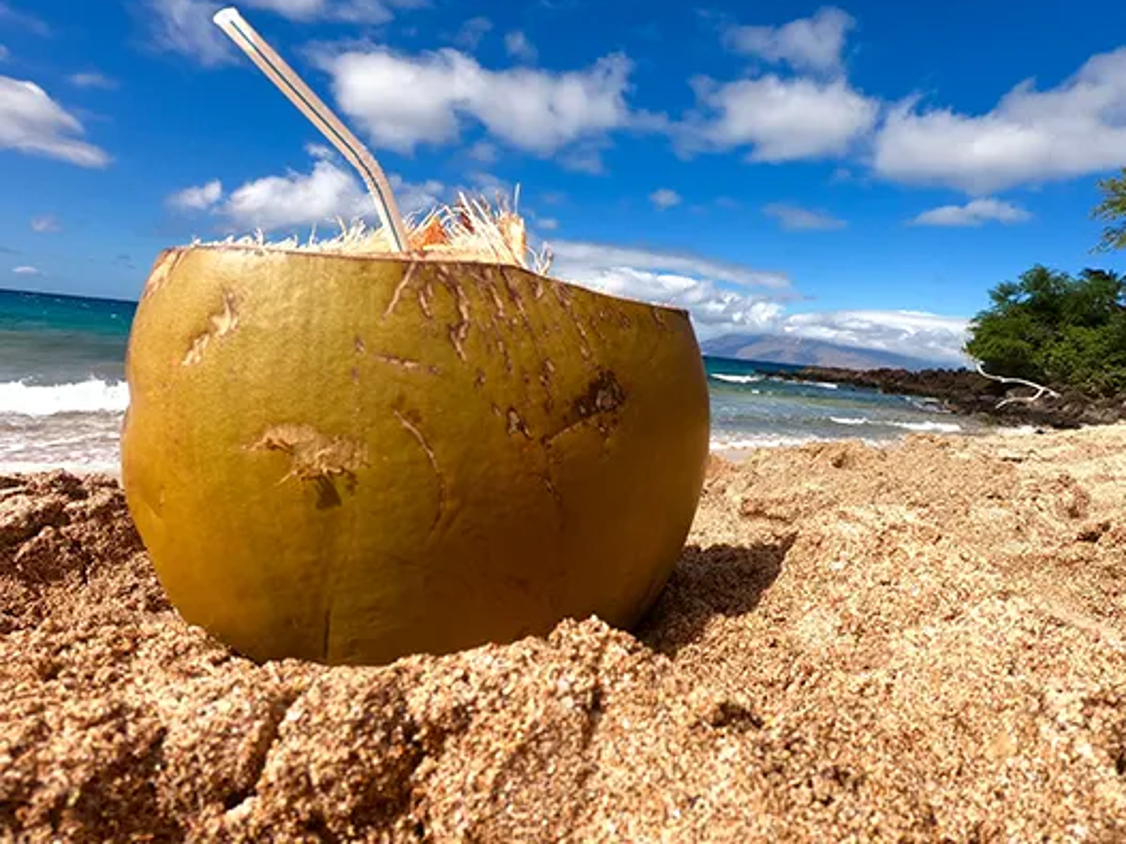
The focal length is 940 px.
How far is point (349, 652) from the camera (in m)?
0.264
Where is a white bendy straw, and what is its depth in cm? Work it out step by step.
Position in the image: (317, 118)
Opposite edges: (225, 9), (409, 246)
Span in pixels = √((409 - 225)² + (246 - 9)²) = 300 px
Actual span ≈ 8.5 cm
Depth = focal length · actual span / span in pixels = 940 · 8.5 / 300 = 26.6 cm
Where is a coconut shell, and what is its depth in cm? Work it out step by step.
Position in the image: (404, 451)
Opposite edges: (122, 434), (704, 464)
Span in pixels = √((704 - 122)² + (464 - 434)²) = 583 px
Actual span ≈ 16.1 cm
Depth = focal length · actual span / span in pixels = 940 · 16.1 / 583 = 26.0 cm
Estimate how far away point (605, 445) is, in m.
0.267
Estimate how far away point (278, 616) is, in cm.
26.4
